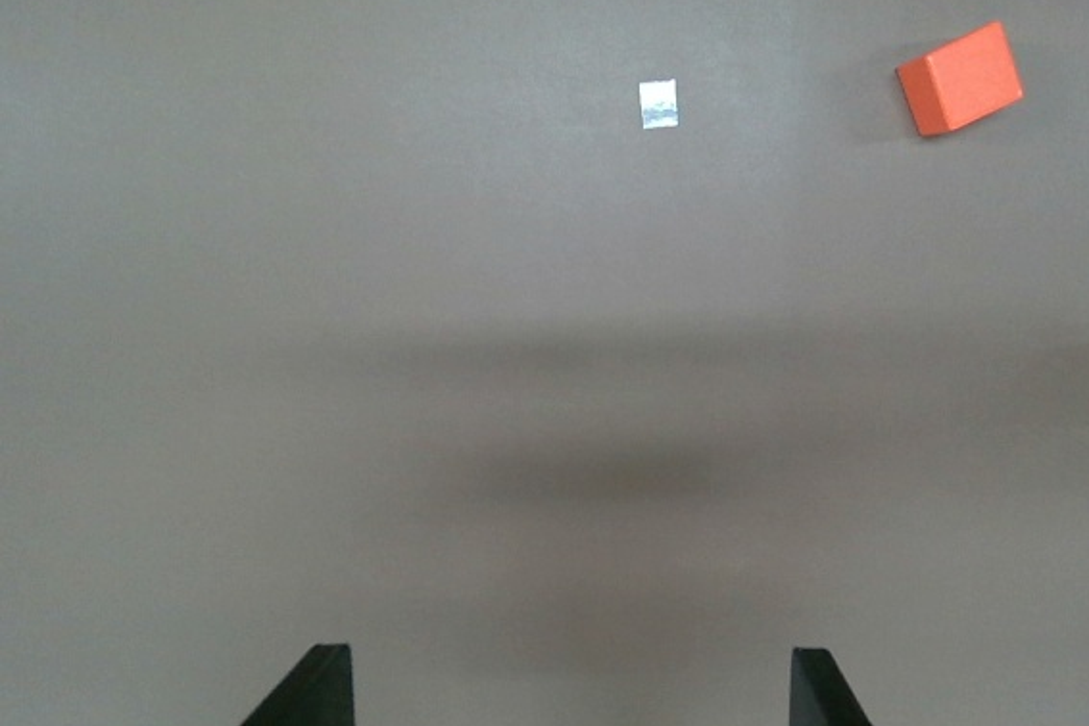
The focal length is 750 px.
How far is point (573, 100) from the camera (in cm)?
49.6
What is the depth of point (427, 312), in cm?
53.3
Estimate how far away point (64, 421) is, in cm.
55.1
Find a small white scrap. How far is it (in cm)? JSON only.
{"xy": [659, 102], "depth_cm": 49.7}
